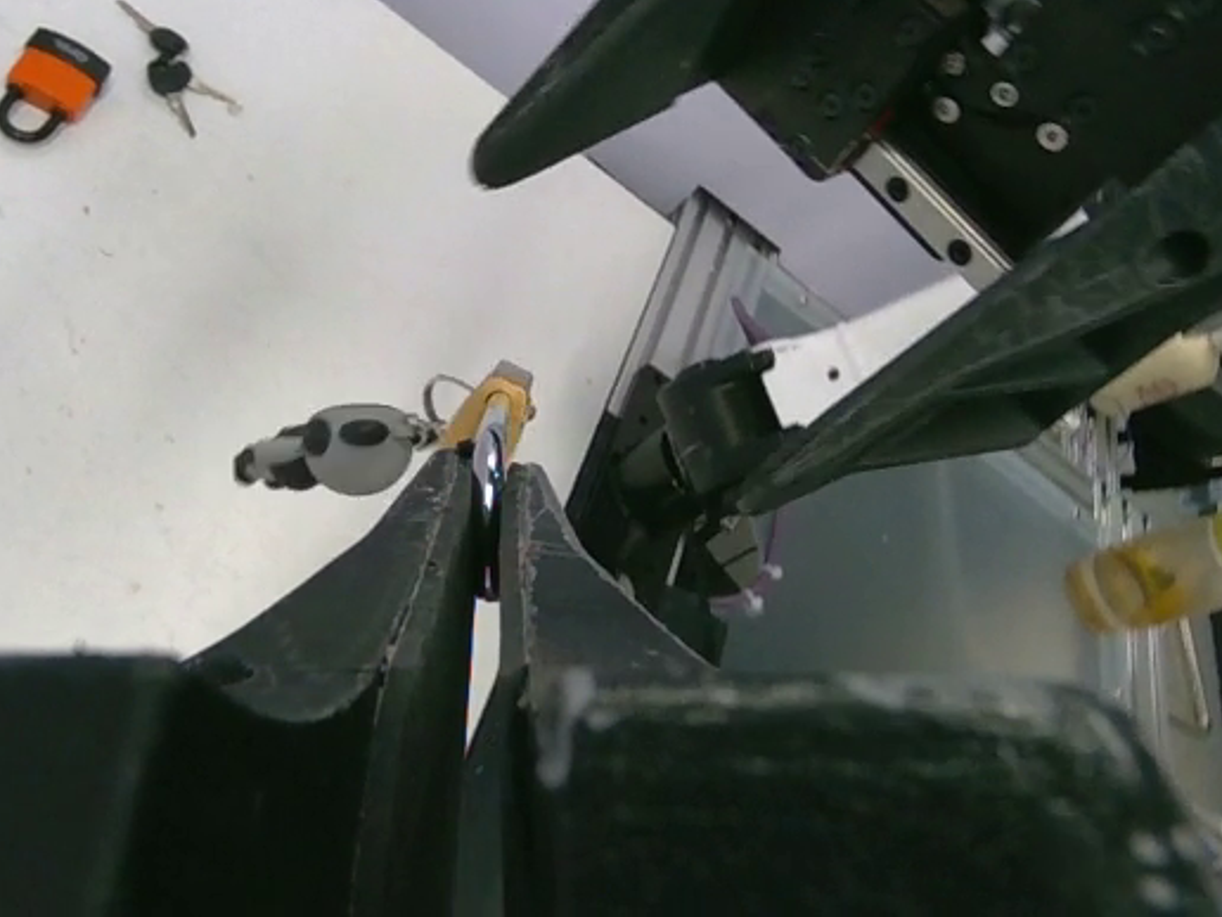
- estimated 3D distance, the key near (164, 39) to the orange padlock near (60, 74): 9 centimeters
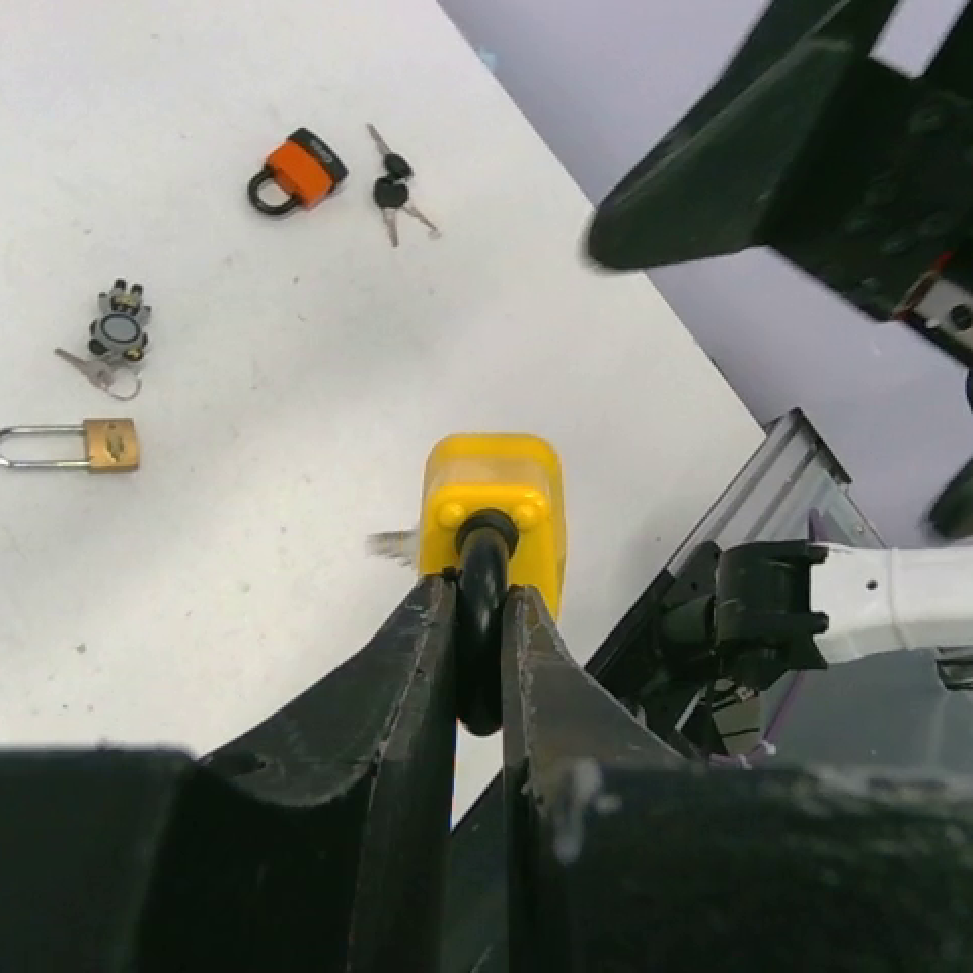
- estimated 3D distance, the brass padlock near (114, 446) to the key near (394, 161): 33 centimeters
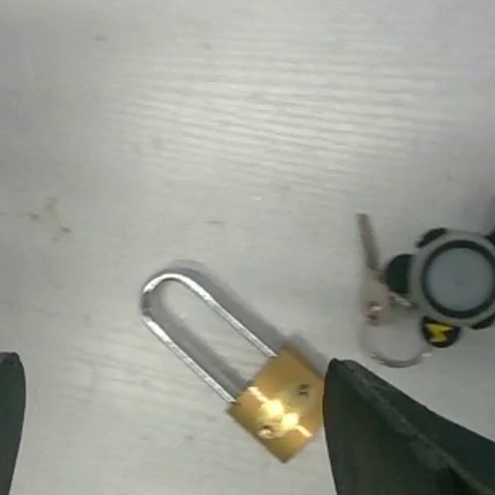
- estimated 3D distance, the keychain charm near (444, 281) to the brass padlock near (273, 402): 7 centimeters
